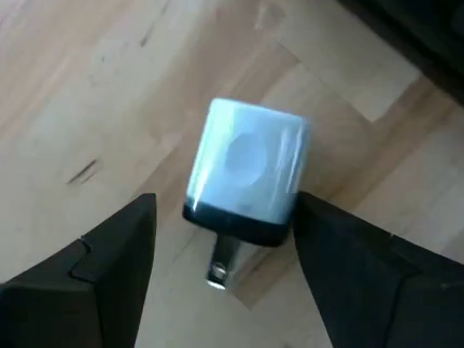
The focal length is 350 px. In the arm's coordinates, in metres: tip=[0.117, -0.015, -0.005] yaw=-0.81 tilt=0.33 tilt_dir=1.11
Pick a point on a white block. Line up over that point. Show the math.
White block: at (247, 176)
Spot straight below the gripper: (231, 211)
Error right in the image: about 0.003 m
Error up in the image: about 0.014 m
Image right, in the arm's axes = (cos(yaw), sin(yaw)) = (cos(-0.81), sin(-0.81)) = (0.689, -0.724)
Image up, in the arm's axes = (-sin(yaw), cos(yaw)) = (0.724, 0.689)
Move = error right * image right + error up * image up = 0.003 * (0.689, -0.724) + 0.014 * (0.724, 0.689) = (0.012, 0.007) m
New position = tip + move = (0.117, -0.015) + (0.012, 0.007) = (0.129, -0.008) m
Length of the move = sqrt(0.012^2 + 0.007^2) = 0.014 m
Lined up already (within 0.02 m)? 0.014 < 0.02, so yes
